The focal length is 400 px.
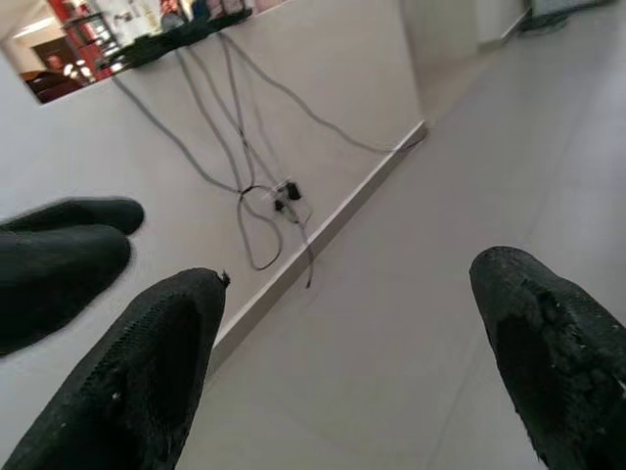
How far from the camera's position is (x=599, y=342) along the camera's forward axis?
6.1cm

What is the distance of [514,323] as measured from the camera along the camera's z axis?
0.255 feet

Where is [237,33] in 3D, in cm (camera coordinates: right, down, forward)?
(-20.9, -52.4, 104.1)

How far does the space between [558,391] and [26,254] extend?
12.4 centimetres

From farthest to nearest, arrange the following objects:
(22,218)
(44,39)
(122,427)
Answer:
1. (44,39)
2. (22,218)
3. (122,427)

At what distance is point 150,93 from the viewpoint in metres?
0.905

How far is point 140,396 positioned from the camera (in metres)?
0.064

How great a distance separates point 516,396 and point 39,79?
3.318ft

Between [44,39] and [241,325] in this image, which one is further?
[241,325]

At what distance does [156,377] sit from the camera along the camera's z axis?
0.068m

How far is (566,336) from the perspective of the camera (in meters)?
0.065

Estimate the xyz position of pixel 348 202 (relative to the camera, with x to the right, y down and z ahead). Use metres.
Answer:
(0.117, -0.112, 1.443)

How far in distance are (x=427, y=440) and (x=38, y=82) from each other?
3.447ft

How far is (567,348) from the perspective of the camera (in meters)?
0.064

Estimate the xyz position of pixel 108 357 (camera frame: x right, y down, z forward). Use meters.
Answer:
(-0.033, 0.020, 0.062)

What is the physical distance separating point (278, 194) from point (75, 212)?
104.8cm

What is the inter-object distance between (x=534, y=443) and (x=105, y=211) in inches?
6.66

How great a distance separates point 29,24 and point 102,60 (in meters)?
0.133

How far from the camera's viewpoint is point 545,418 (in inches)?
2.78

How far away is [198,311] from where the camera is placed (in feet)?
0.272

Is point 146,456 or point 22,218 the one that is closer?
point 146,456

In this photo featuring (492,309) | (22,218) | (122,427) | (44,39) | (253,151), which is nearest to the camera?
(122,427)
